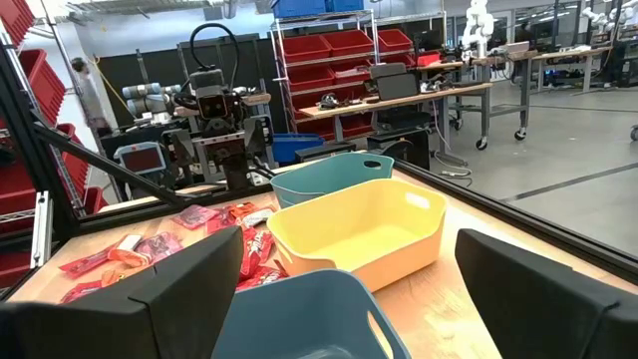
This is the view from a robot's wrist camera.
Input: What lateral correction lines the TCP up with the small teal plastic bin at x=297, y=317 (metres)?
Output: 0.027m left
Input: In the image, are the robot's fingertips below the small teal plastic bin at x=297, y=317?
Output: no
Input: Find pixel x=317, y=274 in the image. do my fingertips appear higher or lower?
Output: higher
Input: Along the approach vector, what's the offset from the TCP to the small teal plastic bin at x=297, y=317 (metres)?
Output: 0.080m
